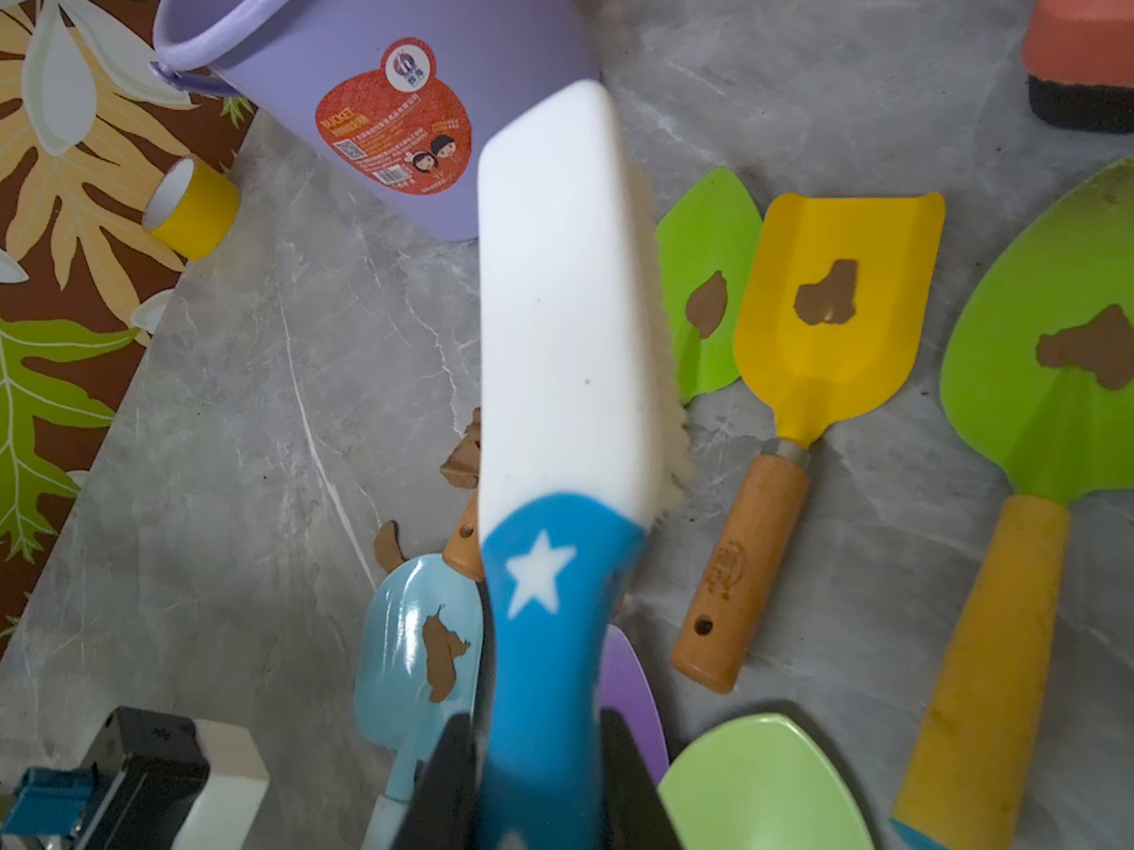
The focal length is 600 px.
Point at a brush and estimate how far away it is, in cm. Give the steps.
Pixel: (586, 462)
Opposite edges: (478, 510), (659, 515)
Size in the image = √((659 - 478)² + (515 - 510)²) = 181 px
Real size ≈ 3.0 cm
Depth = focal length · real size / size in the image = 600 · 3.0 / 181 = 9.9 cm
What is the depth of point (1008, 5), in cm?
26.1
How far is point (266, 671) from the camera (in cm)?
35.3
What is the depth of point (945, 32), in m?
0.27
